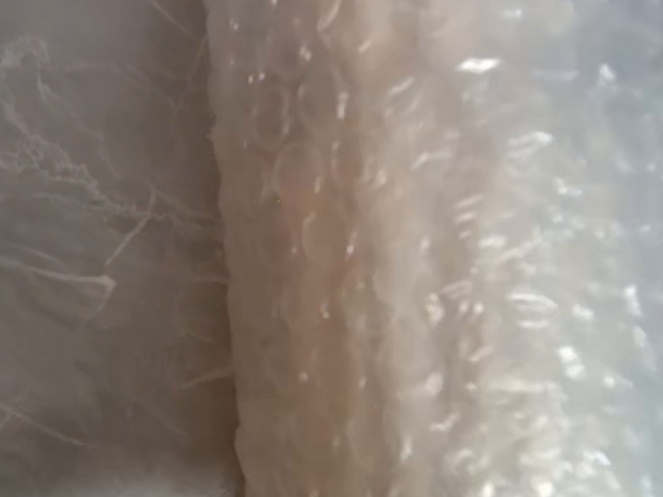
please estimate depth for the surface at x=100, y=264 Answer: 13.0 cm.
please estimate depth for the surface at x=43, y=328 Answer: 12.6 cm.
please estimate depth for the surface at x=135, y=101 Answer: 13.5 cm.
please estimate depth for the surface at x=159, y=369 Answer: 13.3 cm.
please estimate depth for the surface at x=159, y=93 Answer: 13.7 cm.
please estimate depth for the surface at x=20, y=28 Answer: 12.8 cm.
